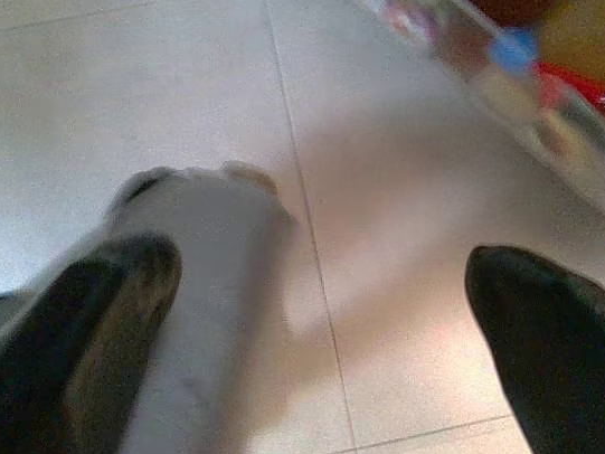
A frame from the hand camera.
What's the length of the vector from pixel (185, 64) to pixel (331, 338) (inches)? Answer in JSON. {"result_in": 14.9}
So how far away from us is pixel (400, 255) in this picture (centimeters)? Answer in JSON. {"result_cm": 53.4}
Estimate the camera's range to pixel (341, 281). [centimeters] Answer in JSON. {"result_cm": 53.7}
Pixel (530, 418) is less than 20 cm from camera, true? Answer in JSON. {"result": true}
